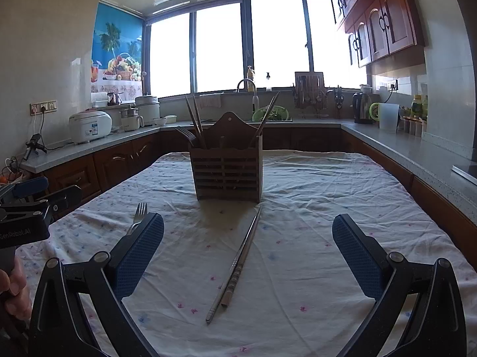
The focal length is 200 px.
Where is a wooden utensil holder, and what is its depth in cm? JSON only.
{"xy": [225, 173], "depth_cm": 41.5}
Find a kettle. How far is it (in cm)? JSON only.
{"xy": [362, 102], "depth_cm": 126.7}
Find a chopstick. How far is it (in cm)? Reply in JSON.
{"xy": [256, 219], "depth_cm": 35.0}
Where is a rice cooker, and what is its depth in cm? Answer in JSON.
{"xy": [87, 126], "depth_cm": 106.8}
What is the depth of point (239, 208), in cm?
39.4
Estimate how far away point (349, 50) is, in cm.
159.6
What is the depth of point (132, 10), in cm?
174.4
